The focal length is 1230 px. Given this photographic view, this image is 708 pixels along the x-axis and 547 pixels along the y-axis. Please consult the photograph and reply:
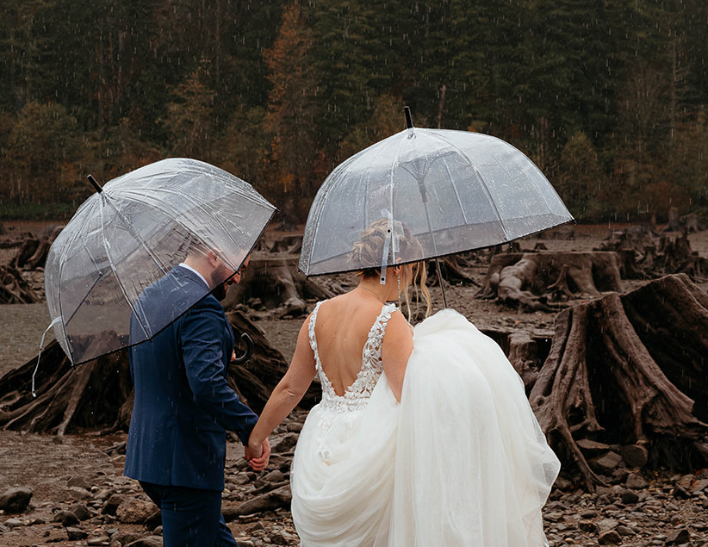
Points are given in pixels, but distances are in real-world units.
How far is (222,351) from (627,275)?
24.1 m

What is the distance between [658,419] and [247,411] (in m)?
5.08

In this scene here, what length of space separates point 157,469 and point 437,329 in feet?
3.78

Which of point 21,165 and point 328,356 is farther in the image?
point 21,165

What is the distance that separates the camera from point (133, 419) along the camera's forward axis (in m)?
4.72

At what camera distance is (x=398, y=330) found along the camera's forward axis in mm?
4399

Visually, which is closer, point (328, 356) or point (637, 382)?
point (328, 356)

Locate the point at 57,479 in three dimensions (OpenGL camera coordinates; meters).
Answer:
(-2.35, -1.64, -9.86)

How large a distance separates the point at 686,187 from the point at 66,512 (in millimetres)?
60792

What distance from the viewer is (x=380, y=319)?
4.42 metres

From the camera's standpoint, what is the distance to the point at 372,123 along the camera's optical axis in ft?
227

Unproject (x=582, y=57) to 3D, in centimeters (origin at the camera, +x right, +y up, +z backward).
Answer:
(1348, 1274, -7201)

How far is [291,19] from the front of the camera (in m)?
77.7

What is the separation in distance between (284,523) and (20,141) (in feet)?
228

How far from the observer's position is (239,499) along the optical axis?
8909 mm

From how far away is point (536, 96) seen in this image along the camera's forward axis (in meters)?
71.4

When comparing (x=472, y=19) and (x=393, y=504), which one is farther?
(x=472, y=19)

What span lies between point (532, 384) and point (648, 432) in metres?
1.11

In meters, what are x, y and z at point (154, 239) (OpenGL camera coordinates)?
(-0.74, 0.12, -4.58)

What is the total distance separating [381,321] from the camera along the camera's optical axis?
4.42m

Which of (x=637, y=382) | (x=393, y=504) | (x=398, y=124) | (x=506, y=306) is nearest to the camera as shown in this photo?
(x=393, y=504)

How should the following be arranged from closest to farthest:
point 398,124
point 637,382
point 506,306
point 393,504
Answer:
point 393,504, point 637,382, point 506,306, point 398,124

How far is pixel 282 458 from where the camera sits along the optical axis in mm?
10104
